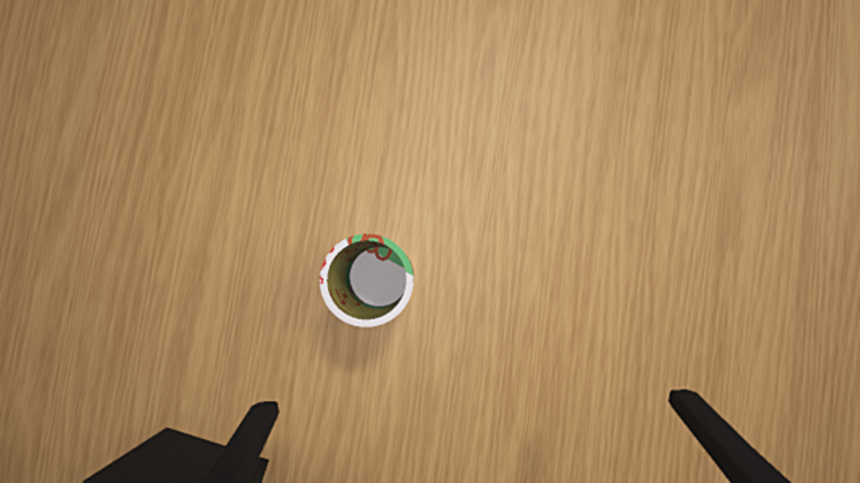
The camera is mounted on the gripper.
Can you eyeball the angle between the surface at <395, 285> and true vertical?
90°.
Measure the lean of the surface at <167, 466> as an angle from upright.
0°.
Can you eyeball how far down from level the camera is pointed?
86°.
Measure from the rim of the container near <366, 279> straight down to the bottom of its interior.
5 cm.
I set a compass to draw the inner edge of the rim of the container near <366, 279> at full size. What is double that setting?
3 cm.
